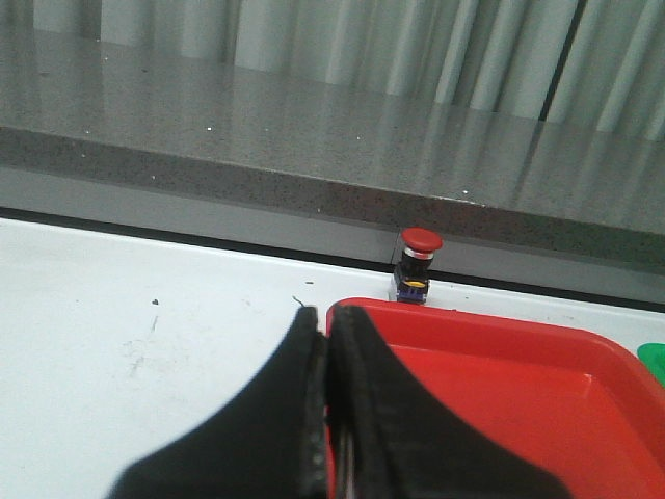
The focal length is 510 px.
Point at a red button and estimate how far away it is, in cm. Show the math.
Location: (421, 239)
Edge pixels: (401, 234), (442, 245)
Size in the image = √((442 − 401)² + (245 − 234)²) = 42 px
Physical size ≈ 3.9 cm
Depth = focal length × physical size / size in the image = 510 × 3.9 / 42 = 47.4 cm
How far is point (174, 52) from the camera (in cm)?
111.5
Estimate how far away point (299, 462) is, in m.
0.061
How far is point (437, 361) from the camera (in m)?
0.427
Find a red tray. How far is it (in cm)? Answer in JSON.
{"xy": [557, 394], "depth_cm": 41.2}
